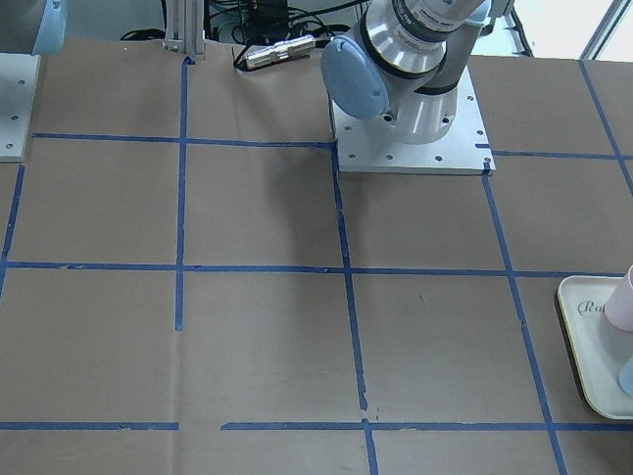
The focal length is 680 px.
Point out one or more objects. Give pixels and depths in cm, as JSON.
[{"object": "aluminium frame post", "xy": [184, 32], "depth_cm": 115.8}, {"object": "silver metal cylinder", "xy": [278, 51], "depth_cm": 118.0}, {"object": "cream plastic tray", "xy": [598, 349], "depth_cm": 93.6}, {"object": "black power adapter", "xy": [267, 5], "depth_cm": 226.8}]
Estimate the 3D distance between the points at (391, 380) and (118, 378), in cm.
35.8
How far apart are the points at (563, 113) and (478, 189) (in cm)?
24.5
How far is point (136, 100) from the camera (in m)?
1.14
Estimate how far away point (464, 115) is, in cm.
113.4
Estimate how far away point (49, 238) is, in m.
0.99
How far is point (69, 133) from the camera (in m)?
1.09
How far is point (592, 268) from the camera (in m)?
1.00
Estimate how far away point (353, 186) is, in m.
1.06
